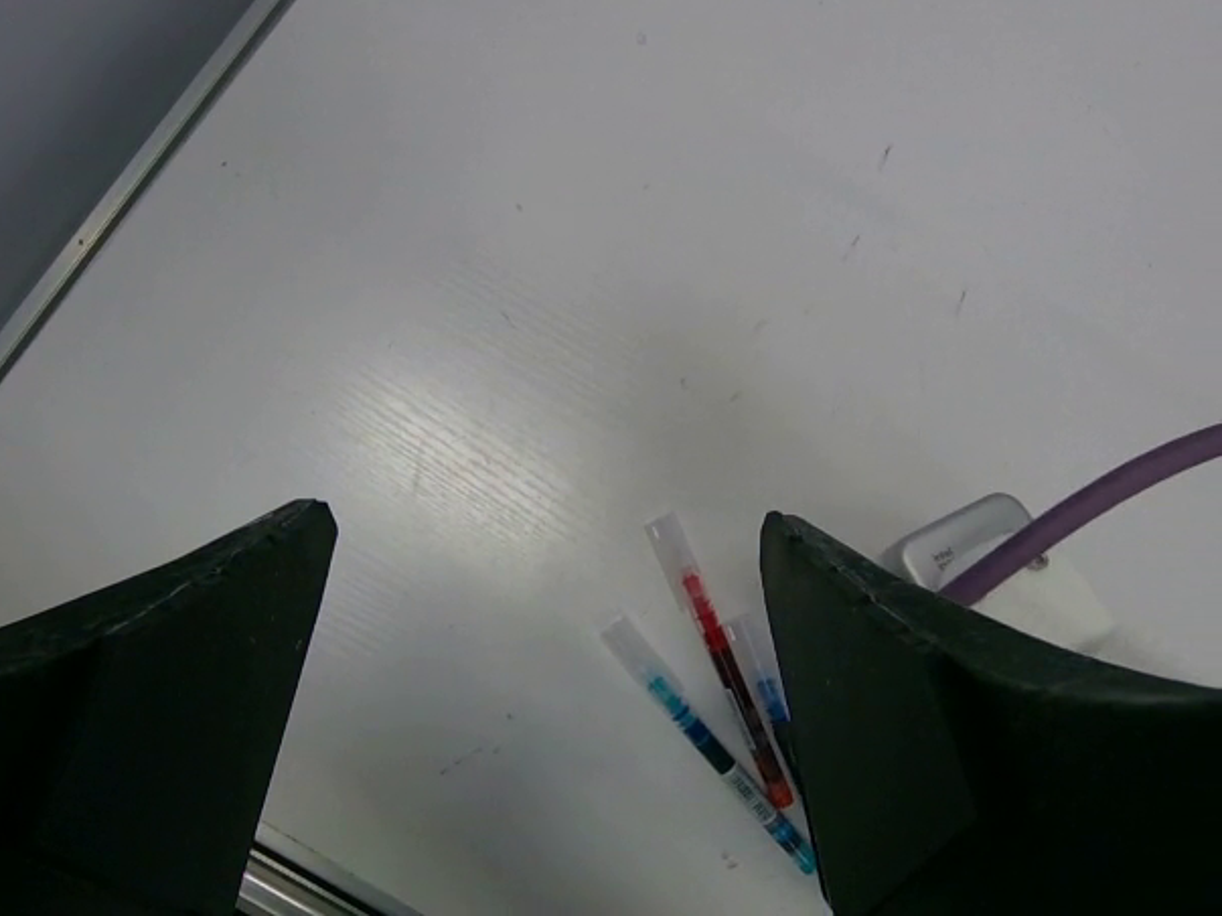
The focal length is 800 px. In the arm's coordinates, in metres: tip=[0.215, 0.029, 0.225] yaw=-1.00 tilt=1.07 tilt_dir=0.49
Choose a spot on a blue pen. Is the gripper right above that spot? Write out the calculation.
Blue pen: pixel (621, 633)
Where the gripper would land: (496, 559)
Error right in the picture ≈ 0.056 m
Error up in the picture ≈ -0.033 m
Picture right, in the arm's axes = (cos(yaw), sin(yaw)) = (cos(-1.00), sin(-1.00)) = (0.540, -0.841)
Picture up, in the arm's axes = (-sin(yaw), cos(yaw)) = (0.841, 0.540)
Move = error right · picture right + error up · picture up = 0.056 · (0.540, -0.841) + (-0.033) · (0.841, 0.540) = (0.002, -0.065) m
Goal = tip + move = (0.215, 0.029) + (0.002, -0.065) = (0.217, -0.036) m
Distance to move = √(0.002² + (-0.065)²) = 0.065 m
Lined up (within 0.02 m)? 0.065 ≥ 0.02, so no
